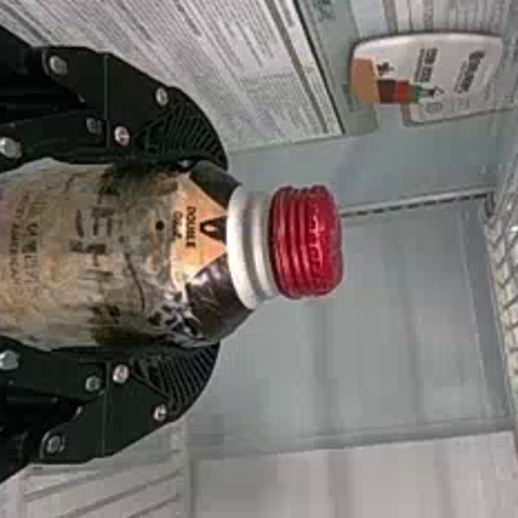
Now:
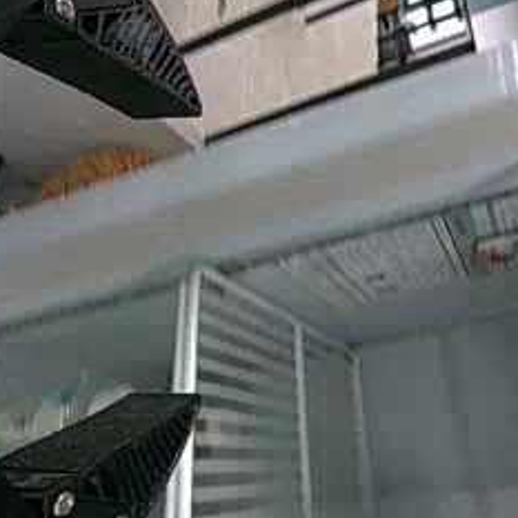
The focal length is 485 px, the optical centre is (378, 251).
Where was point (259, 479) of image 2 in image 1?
out of view
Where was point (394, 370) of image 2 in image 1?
hidden
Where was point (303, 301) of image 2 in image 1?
hidden
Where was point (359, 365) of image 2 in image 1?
hidden
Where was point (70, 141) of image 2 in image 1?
out of view
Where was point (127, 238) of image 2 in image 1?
out of view
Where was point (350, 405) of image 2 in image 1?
hidden
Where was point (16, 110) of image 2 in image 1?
out of view
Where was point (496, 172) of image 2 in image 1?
out of view
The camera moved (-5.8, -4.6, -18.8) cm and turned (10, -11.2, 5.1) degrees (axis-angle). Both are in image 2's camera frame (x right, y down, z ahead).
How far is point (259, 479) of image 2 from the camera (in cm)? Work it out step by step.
Match in image 1: out of view, so can't triangulate
Depth: about 37.2 cm
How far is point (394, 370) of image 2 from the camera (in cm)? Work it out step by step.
Match in image 1: hidden, so can't triangulate
Depth: about 63.1 cm
